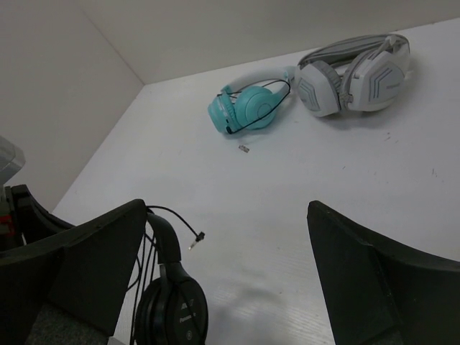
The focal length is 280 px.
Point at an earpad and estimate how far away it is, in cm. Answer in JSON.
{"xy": [323, 66], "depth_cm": 46.0}
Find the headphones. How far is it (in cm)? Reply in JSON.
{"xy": [369, 85], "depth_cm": 41.2}
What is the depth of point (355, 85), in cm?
41.7
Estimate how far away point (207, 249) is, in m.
0.463
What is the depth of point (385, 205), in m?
0.376
